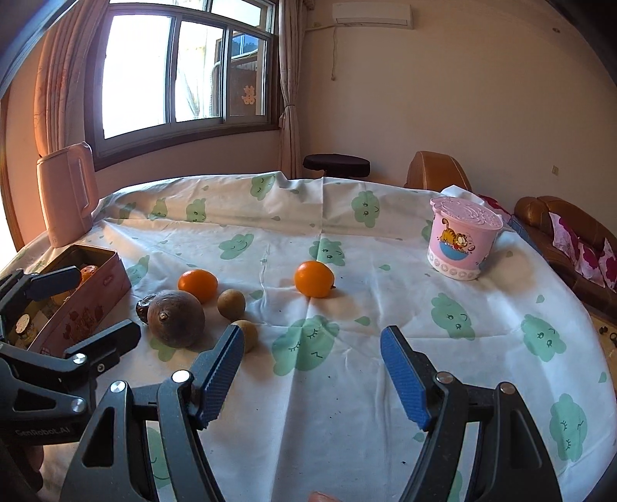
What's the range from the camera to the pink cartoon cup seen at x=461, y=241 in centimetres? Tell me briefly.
23.7 centimetres from the camera.
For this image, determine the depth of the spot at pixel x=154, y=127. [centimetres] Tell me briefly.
The depth is 102.0 centimetres.
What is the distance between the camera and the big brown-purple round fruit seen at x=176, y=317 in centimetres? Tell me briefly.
The camera is 15.0 centimetres from the big brown-purple round fruit seen at x=176, y=317.
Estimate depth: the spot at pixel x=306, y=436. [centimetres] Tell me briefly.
The spot at pixel x=306, y=436 sits about 12.1 centimetres away.
